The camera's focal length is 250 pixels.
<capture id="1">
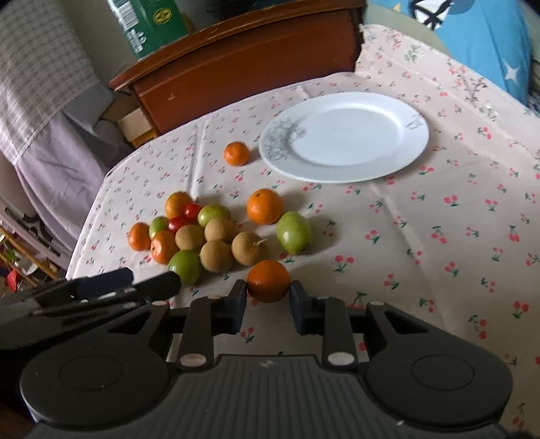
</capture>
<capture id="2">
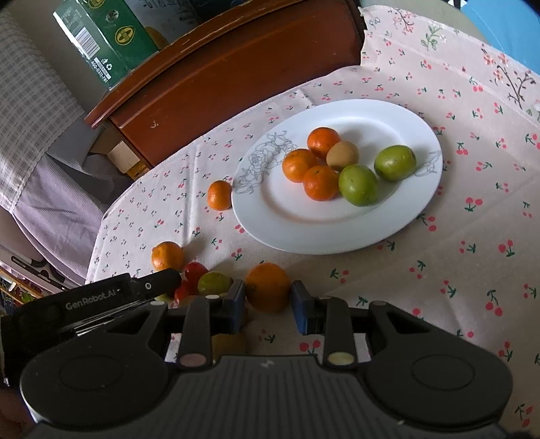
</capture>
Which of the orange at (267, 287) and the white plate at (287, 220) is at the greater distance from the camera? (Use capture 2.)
the white plate
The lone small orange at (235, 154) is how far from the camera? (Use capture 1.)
11.3 in
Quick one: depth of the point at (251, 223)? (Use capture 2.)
8.3 in
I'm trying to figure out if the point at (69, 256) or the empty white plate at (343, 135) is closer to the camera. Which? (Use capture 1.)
the empty white plate at (343, 135)
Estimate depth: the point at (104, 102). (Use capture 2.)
11.7 in
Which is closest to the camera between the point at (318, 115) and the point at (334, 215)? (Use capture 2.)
the point at (334, 215)
